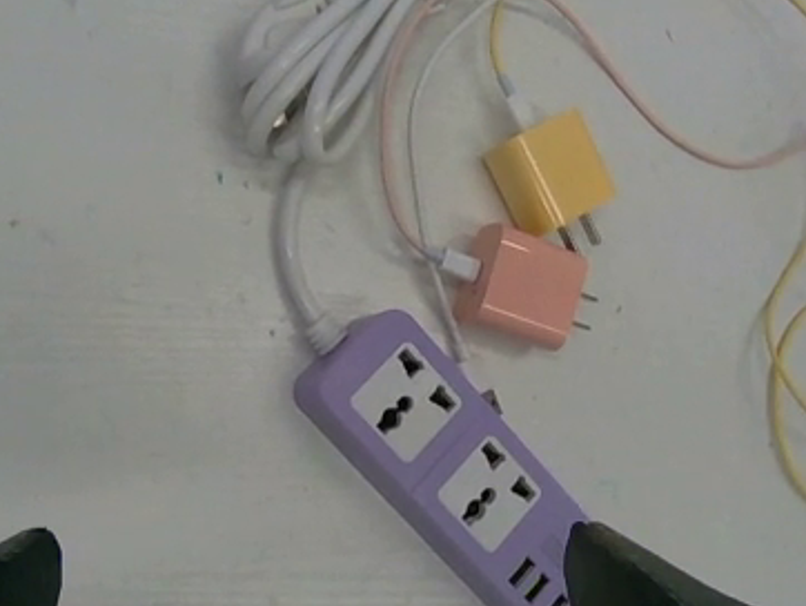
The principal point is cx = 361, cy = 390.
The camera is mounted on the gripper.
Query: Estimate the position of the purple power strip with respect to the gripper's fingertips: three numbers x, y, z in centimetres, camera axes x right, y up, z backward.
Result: 2.1, 1.9, -17.6
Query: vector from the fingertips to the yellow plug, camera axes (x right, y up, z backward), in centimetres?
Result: 8.7, 11.0, -20.8
